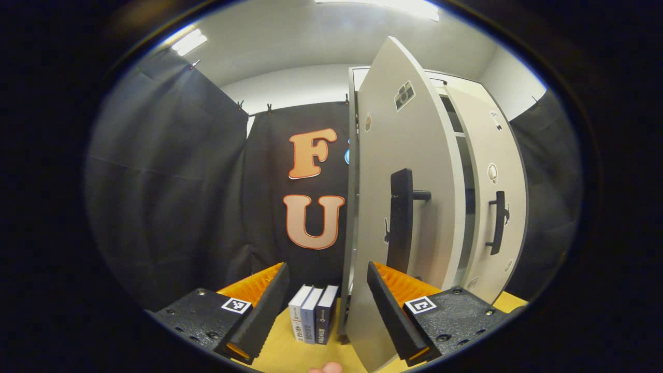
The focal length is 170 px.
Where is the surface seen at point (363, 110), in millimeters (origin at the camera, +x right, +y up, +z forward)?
(76, 211, 342)

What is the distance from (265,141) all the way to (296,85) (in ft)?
1.965

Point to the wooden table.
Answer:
(282,355)

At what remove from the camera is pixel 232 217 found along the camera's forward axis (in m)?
0.678

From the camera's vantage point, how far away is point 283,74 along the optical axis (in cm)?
108.5

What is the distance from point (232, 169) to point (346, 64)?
1.314m

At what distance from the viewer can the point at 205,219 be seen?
50.6cm

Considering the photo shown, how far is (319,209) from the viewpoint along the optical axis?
77.4cm

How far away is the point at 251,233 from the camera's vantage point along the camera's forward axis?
2.489 feet

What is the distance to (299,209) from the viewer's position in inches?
31.35

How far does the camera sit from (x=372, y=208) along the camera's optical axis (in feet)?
0.901

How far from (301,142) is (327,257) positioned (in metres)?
0.687

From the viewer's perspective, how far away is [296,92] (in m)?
1.002

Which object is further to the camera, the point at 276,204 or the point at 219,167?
the point at 276,204

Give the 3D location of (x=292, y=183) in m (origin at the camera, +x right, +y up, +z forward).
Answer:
(-0.196, 0.037, 0.829)

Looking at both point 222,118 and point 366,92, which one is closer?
point 366,92

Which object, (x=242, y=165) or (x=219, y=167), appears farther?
(x=242, y=165)

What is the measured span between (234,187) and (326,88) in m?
0.950
